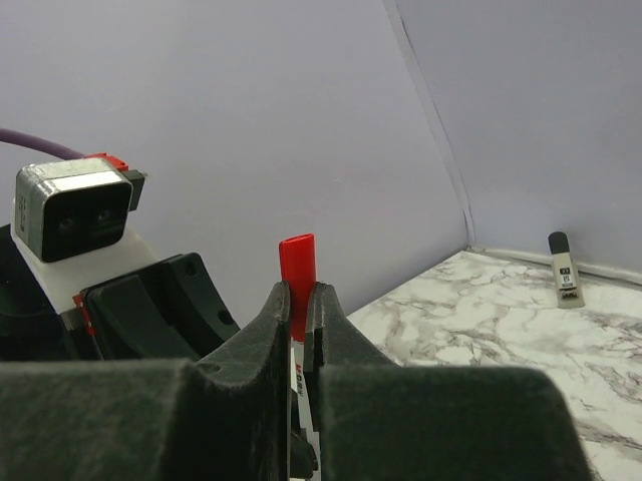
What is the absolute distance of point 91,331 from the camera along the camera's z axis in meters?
0.182

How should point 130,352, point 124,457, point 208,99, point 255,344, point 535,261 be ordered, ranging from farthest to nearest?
1. point 535,261
2. point 208,99
3. point 130,352
4. point 255,344
5. point 124,457

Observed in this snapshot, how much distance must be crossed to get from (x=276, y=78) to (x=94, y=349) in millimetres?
620

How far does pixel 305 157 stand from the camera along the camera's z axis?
0.742 meters

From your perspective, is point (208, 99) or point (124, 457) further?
point (208, 99)

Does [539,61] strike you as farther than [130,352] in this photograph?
Yes

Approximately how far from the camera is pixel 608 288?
0.571 metres

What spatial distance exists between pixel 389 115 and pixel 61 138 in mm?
576

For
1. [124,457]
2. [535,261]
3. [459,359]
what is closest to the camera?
[124,457]

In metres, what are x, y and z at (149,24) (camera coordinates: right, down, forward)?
(-0.273, -0.344, 0.617)

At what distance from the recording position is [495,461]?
0.030m

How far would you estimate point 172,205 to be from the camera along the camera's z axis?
67.0cm

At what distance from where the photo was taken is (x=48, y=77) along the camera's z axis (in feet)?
1.902

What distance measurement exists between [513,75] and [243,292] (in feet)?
1.919

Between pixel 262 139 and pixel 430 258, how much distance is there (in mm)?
445

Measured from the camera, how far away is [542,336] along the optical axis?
529mm

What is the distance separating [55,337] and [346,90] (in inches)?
25.94

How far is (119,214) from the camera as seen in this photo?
19.6 centimetres

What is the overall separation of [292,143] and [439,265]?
1.317 ft

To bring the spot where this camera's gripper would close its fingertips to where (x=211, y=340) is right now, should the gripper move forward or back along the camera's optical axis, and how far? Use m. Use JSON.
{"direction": "forward", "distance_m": 0.050}

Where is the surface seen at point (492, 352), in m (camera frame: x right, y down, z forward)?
(0.232, 0.151, 0.539)

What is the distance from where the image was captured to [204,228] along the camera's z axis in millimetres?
696

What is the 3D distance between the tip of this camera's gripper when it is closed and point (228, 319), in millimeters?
79

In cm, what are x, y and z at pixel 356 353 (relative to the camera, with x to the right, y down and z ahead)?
(0.7, 2.3, 8.1)

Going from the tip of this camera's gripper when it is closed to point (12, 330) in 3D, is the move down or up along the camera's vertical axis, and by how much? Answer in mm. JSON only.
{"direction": "down", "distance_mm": 32}

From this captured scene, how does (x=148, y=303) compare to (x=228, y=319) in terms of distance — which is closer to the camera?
(x=148, y=303)

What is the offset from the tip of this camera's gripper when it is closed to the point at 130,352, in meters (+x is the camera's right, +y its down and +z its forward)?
(-0.078, 0.030, 0.024)
